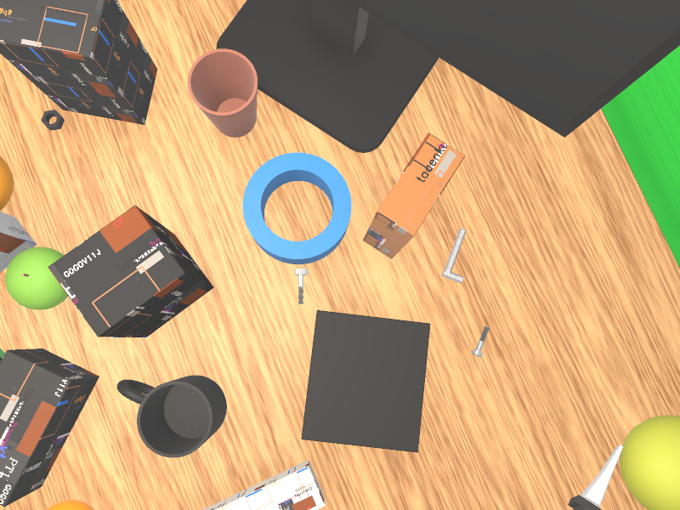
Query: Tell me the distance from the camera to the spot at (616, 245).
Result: ~72.2cm
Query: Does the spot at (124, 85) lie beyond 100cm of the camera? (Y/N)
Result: N
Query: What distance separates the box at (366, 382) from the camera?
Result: ~66.0cm
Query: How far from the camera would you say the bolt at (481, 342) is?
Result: ~69.3cm
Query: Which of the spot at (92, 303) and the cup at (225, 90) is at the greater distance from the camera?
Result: the cup at (225, 90)
